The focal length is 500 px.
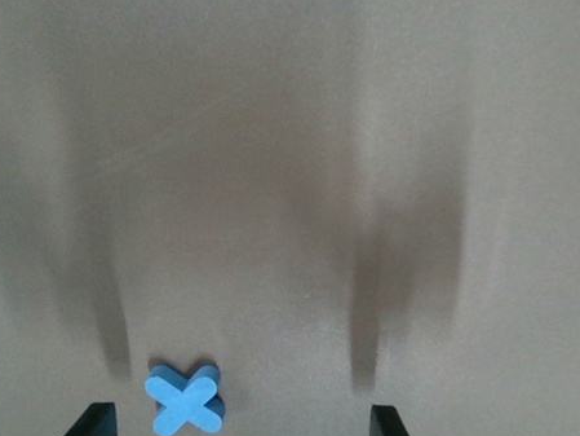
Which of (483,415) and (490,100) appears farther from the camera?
(483,415)

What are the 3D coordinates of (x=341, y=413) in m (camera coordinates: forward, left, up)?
(0.170, -0.018, -0.068)

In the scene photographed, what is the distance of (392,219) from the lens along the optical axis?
15.2cm

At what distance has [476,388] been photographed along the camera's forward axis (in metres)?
0.166

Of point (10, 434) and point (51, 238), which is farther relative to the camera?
point (10, 434)

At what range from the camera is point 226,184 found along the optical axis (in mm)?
150

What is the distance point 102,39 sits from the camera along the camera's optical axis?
14.0cm

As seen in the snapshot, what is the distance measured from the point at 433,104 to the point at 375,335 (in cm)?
7.3

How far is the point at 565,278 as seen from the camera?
15.5 cm

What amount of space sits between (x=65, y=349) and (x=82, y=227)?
0.046 metres

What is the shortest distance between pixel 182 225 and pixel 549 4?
11.8 cm

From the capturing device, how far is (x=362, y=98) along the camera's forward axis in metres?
0.143

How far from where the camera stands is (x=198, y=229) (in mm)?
154

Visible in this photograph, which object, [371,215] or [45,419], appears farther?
[45,419]

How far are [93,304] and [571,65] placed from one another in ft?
0.521

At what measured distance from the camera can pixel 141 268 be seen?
6.22 inches

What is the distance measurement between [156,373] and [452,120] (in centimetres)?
12.1

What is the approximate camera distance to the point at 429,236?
0.502 ft

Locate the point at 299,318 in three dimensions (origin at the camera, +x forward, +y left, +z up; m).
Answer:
(0.161, -0.003, -0.033)

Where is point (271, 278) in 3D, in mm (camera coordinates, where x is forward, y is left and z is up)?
(158, 6, -19)

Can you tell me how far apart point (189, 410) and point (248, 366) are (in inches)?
0.96
